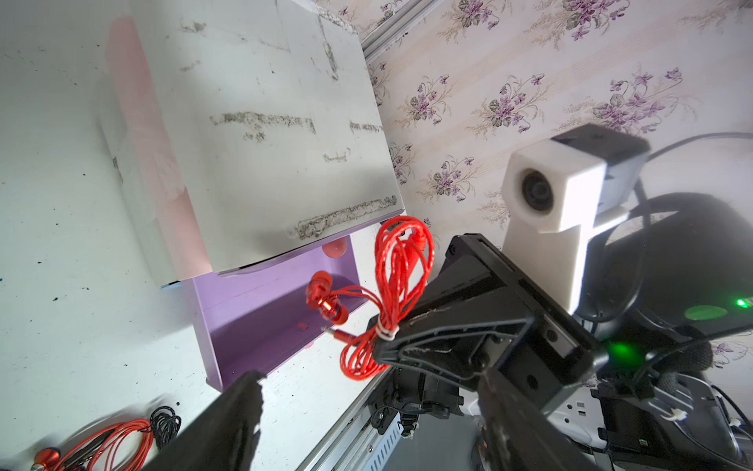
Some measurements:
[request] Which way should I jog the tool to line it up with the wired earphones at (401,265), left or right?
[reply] right
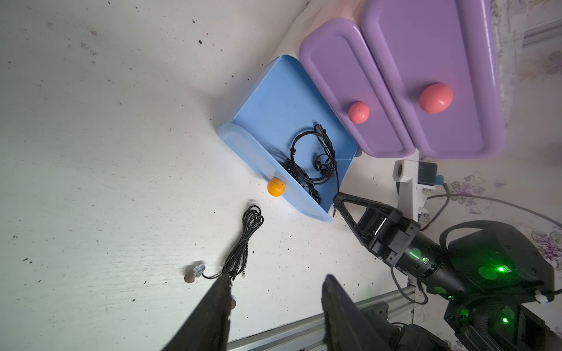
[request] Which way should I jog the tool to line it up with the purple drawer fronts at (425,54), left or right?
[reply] right
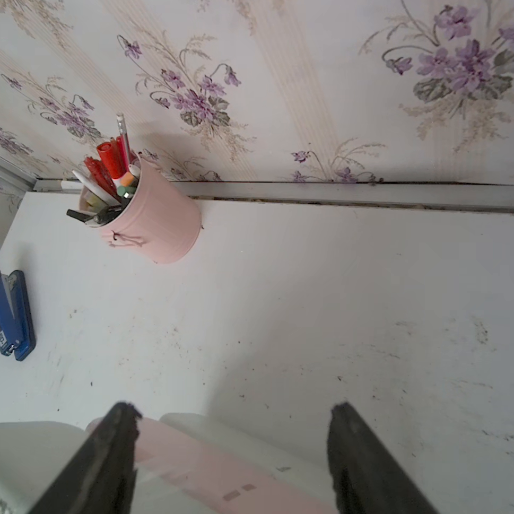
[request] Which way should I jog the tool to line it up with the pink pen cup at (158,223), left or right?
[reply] left
